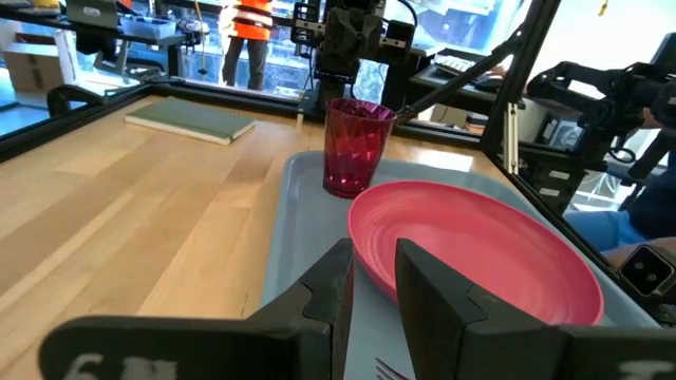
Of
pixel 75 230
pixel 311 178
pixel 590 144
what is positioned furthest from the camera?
pixel 590 144

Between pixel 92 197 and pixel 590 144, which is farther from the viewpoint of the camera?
pixel 590 144

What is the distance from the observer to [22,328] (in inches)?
9.15

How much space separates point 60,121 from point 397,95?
90.9 cm

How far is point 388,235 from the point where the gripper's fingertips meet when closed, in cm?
30.2

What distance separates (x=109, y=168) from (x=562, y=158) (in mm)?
868

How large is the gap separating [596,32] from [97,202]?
325.9 centimetres

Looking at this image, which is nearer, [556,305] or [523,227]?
[556,305]

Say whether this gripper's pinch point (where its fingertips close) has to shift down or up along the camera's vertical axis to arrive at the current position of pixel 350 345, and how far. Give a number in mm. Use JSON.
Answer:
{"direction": "down", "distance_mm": 101}

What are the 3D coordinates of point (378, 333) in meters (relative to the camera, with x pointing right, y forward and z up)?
(0.031, 0.282, -0.116)

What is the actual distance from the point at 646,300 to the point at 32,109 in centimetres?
366.7

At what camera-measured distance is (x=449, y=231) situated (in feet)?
1.429

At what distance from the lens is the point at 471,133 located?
0.794 metres

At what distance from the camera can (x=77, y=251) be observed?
302 mm

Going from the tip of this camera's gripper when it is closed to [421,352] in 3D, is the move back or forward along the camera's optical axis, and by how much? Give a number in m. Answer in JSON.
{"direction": "back", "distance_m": 0.030}

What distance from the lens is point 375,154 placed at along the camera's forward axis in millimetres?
437

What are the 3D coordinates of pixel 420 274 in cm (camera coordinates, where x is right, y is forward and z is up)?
(1.8, 7.8, -1.9)

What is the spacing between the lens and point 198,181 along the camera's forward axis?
17.75 inches

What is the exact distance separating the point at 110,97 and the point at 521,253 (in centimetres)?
70.8

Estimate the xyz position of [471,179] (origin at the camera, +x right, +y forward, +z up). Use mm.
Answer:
(215, 562, 22)

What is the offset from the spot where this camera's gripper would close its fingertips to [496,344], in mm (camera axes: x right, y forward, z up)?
(12, -62, -2)

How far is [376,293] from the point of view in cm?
31.9

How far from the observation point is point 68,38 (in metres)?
2.758

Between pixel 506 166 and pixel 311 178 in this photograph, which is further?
pixel 506 166

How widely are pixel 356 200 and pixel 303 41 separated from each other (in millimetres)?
285

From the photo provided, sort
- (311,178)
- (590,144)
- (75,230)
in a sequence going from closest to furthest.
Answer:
(75,230) → (311,178) → (590,144)

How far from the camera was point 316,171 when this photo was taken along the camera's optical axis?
1.690ft
